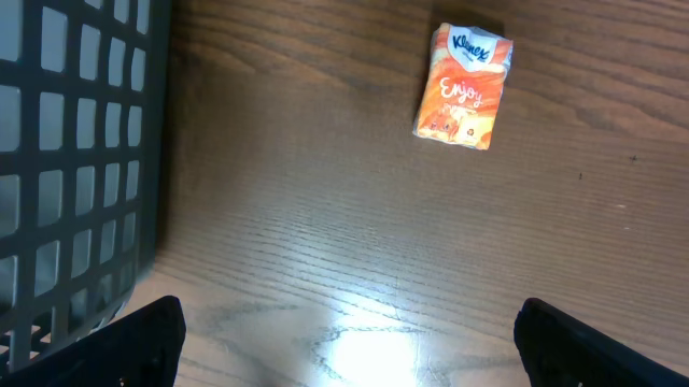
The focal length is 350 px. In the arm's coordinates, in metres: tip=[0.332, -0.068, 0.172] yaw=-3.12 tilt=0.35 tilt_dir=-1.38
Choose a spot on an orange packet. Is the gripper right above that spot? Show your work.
Orange packet: at (469, 52)
Spot straight below the gripper: (360, 210)
Gap right in the picture: about 0.069 m
Gap up in the picture: about 0.112 m
Picture right, in the arm's axes = (cos(yaw), sin(yaw)) = (cos(-3.12), sin(-3.12)) = (-1.000, -0.022)
Picture up, in the arm's axes = (-sin(yaw), cos(yaw)) = (0.022, -1.000)
Move = gap right * picture right + gap up * picture up = 0.069 * (-1.000, -0.022) + 0.112 * (0.022, -1.000) = (-0.067, -0.114) m
Goal = tip + move = (0.332, -0.068) + (-0.067, -0.114) = (0.265, -0.182) m
Distance to move = sqrt((-0.067)^2 + (-0.114)^2) = 0.132 m
Lined up (within 0.02 m)? 0.132 >= 0.02, so no
